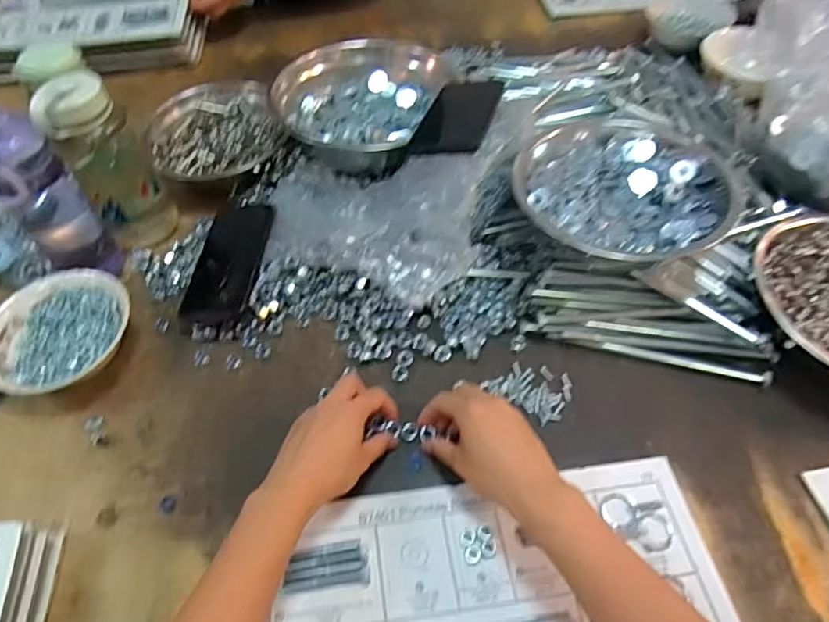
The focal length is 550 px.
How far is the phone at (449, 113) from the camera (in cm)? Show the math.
Opposite edges: (408, 153), (503, 84)
Actual size across the line of sight ≈ 13.2 cm
Apparent size = √((503 − 408)² + (153 − 84)²) = 117 px
Distance from the camera = focal length × actual size / apparent size = 550 × 13.2 / 117 = 62.1 cm
